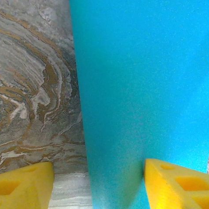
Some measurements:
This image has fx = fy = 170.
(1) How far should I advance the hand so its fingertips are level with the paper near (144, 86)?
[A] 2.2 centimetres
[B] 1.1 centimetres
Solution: [A]
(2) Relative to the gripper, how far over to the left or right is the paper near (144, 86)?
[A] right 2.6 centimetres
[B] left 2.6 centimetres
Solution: [A]
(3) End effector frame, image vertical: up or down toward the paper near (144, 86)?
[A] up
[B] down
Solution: [A]
